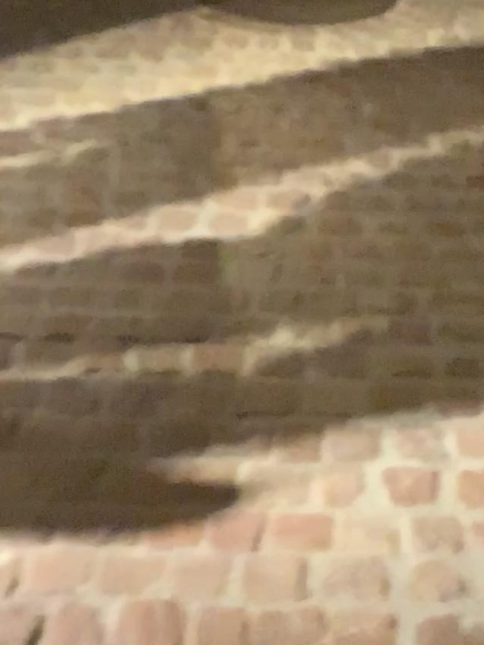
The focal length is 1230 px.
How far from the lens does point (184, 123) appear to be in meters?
3.13

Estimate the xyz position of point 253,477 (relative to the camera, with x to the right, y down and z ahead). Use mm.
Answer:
(20, 244, 1984)

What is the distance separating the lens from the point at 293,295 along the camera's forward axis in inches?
96.4

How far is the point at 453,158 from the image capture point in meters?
2.96

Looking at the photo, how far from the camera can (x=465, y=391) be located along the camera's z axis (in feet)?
7.10

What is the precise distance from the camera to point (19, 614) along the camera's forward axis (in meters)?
1.76

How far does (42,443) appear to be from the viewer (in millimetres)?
2069

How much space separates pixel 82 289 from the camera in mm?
2475

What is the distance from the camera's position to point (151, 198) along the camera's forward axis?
9.14 ft

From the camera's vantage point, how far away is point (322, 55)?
3547 millimetres
